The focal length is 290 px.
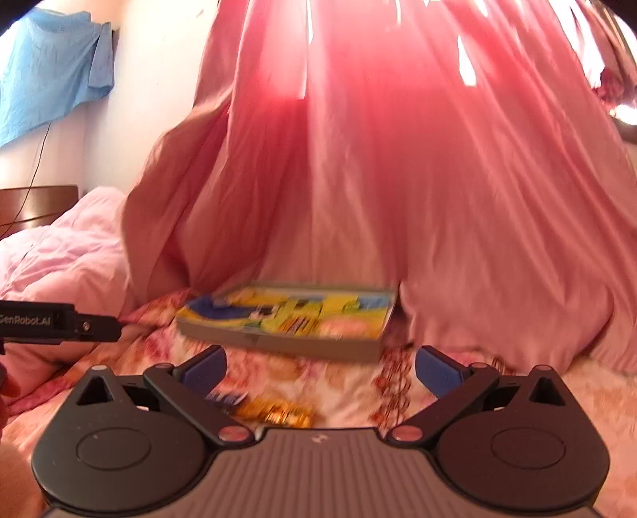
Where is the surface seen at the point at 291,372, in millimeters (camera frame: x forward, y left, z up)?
(398, 42, -133)

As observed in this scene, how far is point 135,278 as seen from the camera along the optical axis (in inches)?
20.42

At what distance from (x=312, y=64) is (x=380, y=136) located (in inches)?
9.01

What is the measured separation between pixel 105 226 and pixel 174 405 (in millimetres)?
829

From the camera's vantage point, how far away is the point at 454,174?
55.7cm

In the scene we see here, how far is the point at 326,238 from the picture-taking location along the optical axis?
1.963 ft

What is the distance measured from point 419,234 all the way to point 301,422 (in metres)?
0.436

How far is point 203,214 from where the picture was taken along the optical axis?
57.7 cm

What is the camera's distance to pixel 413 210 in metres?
0.589

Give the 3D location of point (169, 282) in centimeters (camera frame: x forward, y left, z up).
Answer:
(59.1, 33.7, -1.3)

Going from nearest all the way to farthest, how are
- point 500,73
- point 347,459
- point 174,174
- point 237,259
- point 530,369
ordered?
point 347,459 → point 530,369 → point 500,73 → point 174,174 → point 237,259

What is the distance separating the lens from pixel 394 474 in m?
0.044

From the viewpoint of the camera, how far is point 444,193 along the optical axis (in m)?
0.566

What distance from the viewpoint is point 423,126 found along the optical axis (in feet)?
1.856

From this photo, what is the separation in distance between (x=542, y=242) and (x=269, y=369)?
0.538m

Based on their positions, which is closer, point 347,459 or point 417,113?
point 347,459

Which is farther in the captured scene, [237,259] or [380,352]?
[237,259]

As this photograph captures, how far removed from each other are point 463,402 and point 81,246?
2.580ft

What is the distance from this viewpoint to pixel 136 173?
0.975 metres

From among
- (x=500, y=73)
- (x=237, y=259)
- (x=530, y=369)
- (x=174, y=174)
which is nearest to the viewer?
(x=530, y=369)

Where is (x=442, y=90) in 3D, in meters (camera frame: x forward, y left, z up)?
(0.541, -0.281, 0.431)

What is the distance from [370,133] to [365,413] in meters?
0.504

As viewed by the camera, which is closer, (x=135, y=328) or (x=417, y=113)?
(x=135, y=328)
